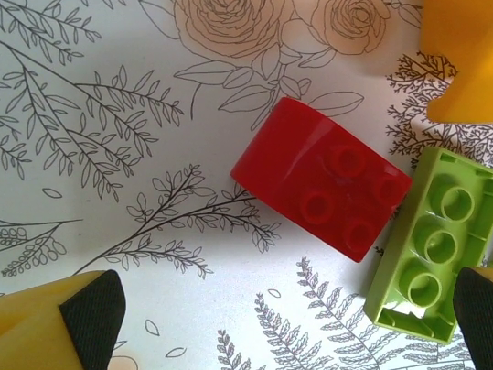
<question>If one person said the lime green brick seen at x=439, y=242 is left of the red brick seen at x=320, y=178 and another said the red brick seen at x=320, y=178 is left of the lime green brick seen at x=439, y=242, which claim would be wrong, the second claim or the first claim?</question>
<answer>the first claim</answer>
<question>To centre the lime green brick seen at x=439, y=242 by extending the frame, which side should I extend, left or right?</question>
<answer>right</answer>
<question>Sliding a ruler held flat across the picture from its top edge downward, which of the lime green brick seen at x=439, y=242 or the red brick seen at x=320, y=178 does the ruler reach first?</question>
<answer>the red brick</answer>
